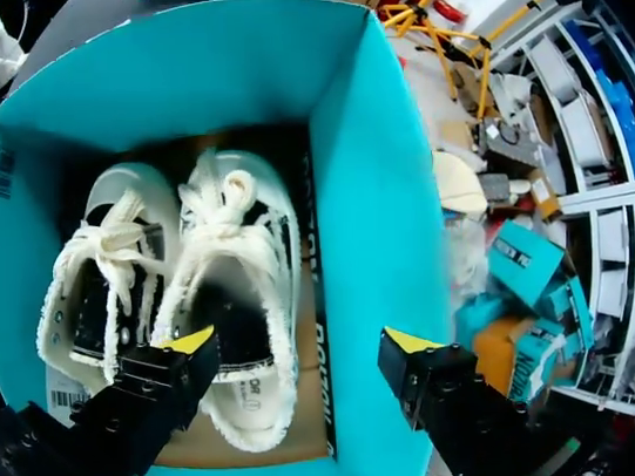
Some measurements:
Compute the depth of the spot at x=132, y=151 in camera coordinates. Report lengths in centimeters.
Approximately 20.2 centimeters.
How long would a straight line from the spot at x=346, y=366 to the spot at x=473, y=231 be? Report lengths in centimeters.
I get 114.0 centimeters.
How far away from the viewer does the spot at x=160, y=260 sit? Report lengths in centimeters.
Its depth is about 16.8 centimeters.
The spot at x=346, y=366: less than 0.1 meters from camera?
Nope
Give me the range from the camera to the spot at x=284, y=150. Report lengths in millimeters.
Looks like 234 millimeters.
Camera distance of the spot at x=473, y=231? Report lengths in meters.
I'd estimate 1.038 meters.
